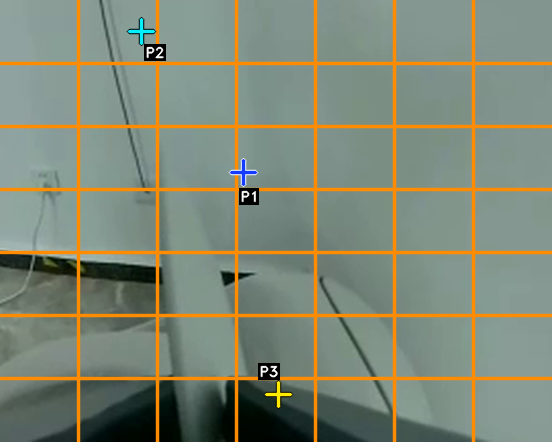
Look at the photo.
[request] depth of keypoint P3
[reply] In this image, the depth of keypoint P3 is roughly 0.075 m.
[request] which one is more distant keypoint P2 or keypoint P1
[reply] Between keypoint P2 and keypoint P1, the one lying at greater depth is keypoint P1.
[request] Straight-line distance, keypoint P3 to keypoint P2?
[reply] Going straight from keypoint P3 to keypoint P2 covers 0.836 m.
